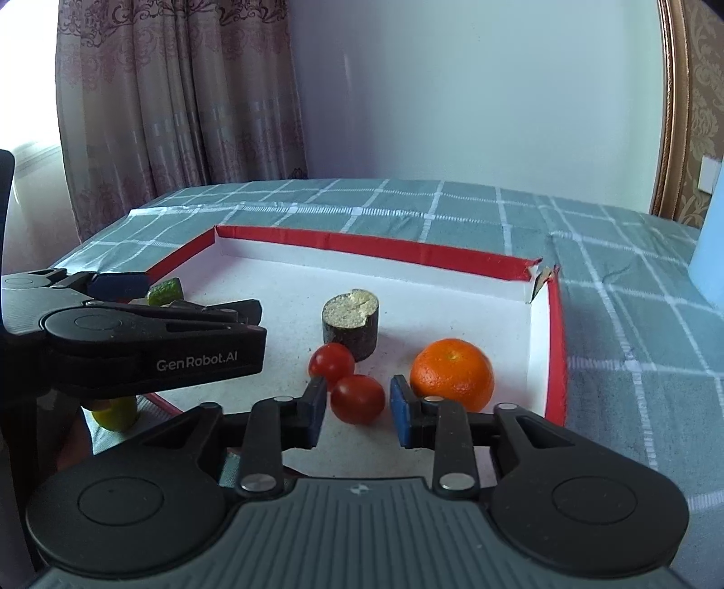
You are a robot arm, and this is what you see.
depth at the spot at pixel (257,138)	42.5 in.
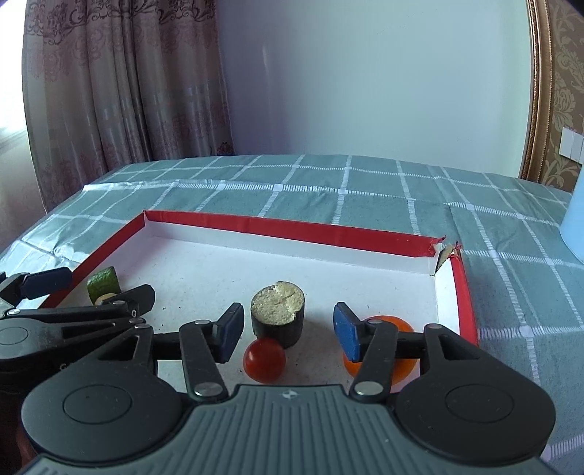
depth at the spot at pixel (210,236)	10.7 in.
